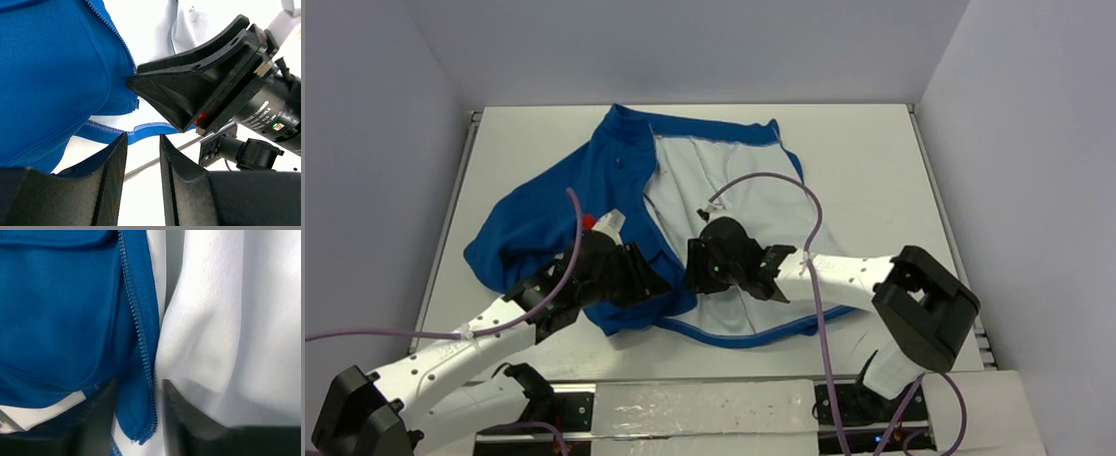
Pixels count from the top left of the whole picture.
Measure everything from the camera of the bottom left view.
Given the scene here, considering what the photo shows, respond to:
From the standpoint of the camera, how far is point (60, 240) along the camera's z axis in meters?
0.169

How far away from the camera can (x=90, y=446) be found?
0.076m

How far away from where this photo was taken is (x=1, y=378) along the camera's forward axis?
20.1 centimetres

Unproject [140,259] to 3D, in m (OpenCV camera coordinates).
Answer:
(-0.006, -0.046, 0.137)

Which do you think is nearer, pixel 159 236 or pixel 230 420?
pixel 159 236

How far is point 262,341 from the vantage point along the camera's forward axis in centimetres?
15.6

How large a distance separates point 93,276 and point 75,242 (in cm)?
2.5

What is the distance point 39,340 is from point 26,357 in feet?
0.062

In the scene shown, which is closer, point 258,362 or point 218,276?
point 218,276

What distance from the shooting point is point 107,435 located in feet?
0.332

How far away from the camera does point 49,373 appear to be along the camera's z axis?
18.6 cm

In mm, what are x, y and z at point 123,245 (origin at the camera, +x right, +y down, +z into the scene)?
(-15, -54, 138)

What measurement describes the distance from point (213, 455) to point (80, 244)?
0.529 ft

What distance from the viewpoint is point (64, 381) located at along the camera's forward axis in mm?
180

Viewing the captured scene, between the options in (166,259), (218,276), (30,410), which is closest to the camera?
(218,276)

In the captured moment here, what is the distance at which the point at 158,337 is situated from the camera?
14.3cm

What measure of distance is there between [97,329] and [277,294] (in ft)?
0.383

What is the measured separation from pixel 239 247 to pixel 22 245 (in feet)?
0.498

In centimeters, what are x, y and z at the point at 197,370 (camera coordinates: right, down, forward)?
(2.9, 1.7, 15.0)

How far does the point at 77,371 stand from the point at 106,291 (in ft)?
0.200

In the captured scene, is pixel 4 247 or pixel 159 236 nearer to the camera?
pixel 159 236

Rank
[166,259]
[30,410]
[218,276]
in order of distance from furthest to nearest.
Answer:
[30,410]
[166,259]
[218,276]

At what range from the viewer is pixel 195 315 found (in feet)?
0.425
